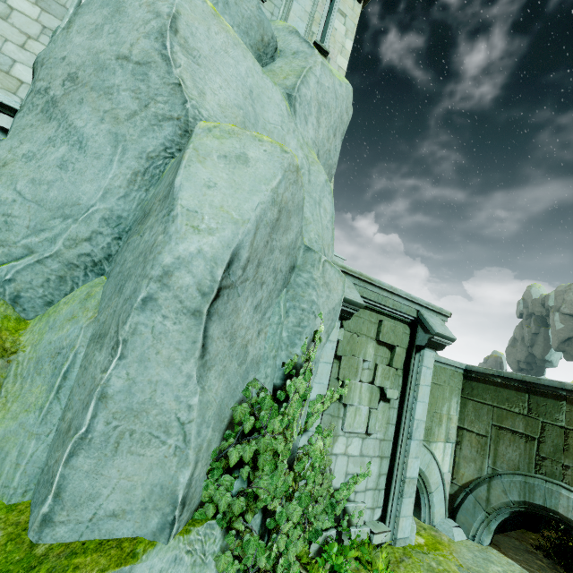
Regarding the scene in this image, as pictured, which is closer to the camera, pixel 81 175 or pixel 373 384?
pixel 81 175

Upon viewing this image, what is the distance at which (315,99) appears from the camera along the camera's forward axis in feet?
18.8

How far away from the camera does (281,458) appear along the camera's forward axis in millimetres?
3361

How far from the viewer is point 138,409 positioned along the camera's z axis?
2.44 metres

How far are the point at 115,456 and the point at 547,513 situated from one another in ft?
33.2

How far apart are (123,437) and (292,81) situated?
606cm

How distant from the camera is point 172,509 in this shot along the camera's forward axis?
8.13ft

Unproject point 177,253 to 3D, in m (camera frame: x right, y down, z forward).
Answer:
(-0.91, -0.27, 2.41)

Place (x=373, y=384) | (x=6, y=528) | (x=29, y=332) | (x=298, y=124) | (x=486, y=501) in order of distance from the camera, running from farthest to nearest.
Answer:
(x=486, y=501) > (x=373, y=384) > (x=298, y=124) > (x=29, y=332) > (x=6, y=528)

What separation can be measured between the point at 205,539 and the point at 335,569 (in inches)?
107

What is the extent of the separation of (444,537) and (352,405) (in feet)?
16.9

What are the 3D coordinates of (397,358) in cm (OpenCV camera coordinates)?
(291, 190, 754)

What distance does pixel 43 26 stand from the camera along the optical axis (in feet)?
14.8

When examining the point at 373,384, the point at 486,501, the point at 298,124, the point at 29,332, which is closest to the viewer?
the point at 29,332

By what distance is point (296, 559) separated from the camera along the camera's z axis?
205 inches

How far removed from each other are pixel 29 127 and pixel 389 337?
25.7ft

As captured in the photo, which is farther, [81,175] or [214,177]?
[81,175]

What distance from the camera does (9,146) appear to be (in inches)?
146

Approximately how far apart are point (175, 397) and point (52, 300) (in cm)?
222

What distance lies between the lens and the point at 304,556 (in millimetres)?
5371

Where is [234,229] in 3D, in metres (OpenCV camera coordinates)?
(-0.48, -0.52, 2.61)

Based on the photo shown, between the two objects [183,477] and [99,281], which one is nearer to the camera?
[183,477]

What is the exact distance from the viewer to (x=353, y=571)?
5.90 metres
